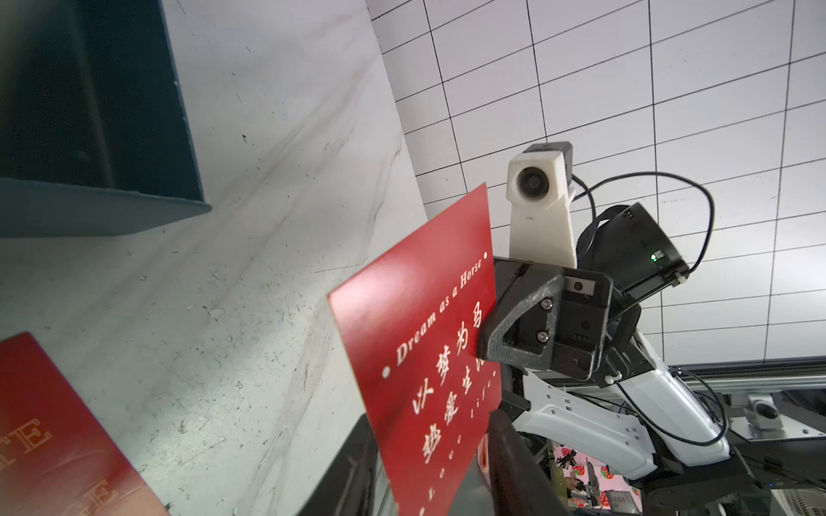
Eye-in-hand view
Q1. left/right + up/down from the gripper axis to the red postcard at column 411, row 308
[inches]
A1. Left: 0.2 inches, up: 1.1 inches.

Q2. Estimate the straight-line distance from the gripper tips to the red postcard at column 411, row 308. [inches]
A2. About 1.4 inches.

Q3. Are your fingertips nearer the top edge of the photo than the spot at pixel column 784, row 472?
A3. Yes.

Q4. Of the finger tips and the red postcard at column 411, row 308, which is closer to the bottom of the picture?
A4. The finger tips.

